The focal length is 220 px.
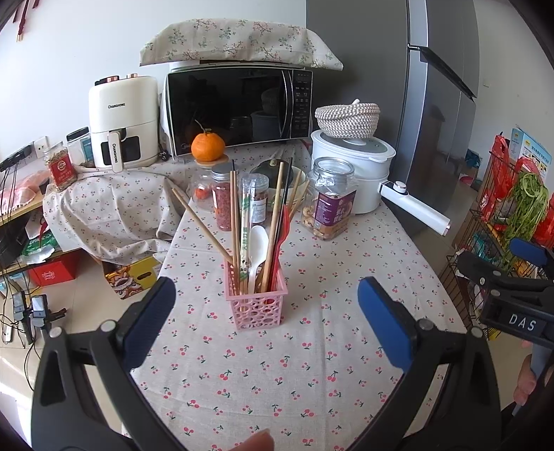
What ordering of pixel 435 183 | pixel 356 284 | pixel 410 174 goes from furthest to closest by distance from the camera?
pixel 435 183 > pixel 410 174 > pixel 356 284

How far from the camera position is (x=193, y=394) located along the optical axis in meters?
0.212

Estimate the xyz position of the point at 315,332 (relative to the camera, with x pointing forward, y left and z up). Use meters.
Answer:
(0.309, -0.062, -0.167)

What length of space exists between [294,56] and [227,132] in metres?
0.307

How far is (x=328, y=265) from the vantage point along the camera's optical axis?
16.72 inches

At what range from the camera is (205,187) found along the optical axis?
0.518 m

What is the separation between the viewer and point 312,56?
510 millimetres

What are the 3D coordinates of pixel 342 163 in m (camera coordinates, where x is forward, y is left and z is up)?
(0.440, -0.142, 0.132)

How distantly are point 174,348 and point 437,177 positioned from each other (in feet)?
3.441

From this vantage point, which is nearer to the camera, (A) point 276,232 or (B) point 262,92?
(A) point 276,232

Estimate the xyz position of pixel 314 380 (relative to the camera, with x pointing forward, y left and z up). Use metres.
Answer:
(0.244, -0.055, -0.216)

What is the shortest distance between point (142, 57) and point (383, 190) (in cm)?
65.7

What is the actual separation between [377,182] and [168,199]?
0.579 metres

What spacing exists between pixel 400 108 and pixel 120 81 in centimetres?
82.3

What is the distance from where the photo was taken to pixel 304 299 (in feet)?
1.181

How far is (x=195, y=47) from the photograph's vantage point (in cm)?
36.3

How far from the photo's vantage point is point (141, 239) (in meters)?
0.605

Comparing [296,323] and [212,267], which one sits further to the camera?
[212,267]

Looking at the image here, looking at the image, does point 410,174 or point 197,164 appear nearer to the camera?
point 197,164

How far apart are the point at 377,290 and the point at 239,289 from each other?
0.750 feet

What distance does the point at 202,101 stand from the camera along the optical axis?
0.486m

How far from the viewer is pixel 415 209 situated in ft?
1.416

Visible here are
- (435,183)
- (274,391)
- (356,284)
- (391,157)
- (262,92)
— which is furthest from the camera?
(435,183)
